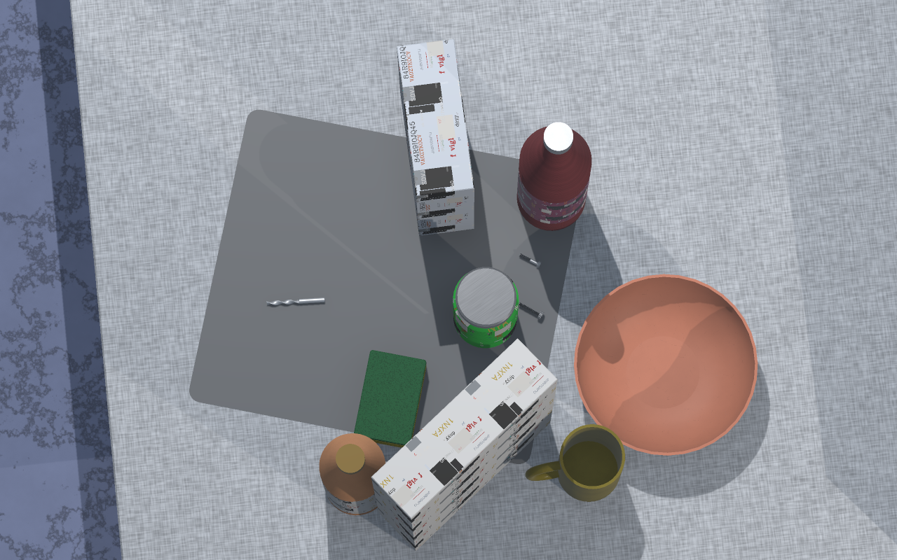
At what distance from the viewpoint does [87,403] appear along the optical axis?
4449mm

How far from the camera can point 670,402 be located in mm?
3755

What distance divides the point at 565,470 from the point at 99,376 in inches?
39.63

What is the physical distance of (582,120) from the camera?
12.521 feet

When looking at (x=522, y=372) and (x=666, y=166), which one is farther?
(x=666, y=166)

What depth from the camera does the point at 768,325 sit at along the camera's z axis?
3774mm

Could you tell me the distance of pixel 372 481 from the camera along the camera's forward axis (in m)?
3.467

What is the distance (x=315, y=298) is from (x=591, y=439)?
0.339m

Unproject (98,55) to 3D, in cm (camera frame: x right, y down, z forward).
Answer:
(-38.8, -24.9, 383.2)

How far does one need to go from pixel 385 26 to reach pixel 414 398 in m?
0.424

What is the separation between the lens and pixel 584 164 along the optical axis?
359.9 centimetres

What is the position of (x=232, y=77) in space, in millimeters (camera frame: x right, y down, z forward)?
(-239, -225, 3827)

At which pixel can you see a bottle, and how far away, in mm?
[351, 472], 3535 mm

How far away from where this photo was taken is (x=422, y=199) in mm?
3602

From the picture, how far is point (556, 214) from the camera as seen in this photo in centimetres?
370.6

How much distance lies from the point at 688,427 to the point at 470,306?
0.286m

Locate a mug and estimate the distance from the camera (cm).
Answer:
[585,463], 374.3 cm

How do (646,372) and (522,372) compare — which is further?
(646,372)
